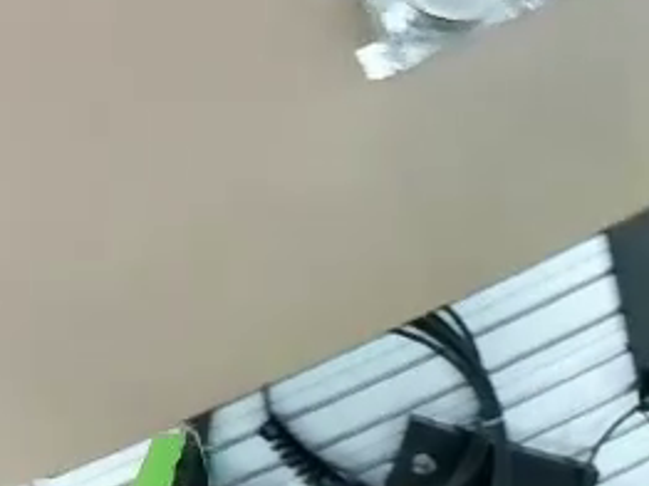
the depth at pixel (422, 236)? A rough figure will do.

48 cm

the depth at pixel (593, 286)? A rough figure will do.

62 cm

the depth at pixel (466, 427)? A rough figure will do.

64 cm

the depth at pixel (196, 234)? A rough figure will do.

49 cm

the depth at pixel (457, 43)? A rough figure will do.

46 cm

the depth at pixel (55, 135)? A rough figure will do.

48 cm

